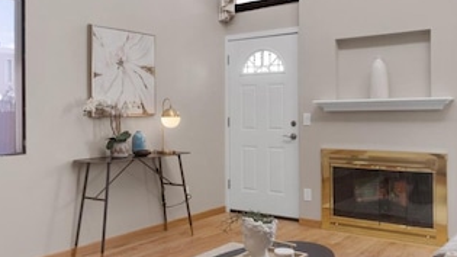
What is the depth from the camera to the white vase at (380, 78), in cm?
447.7
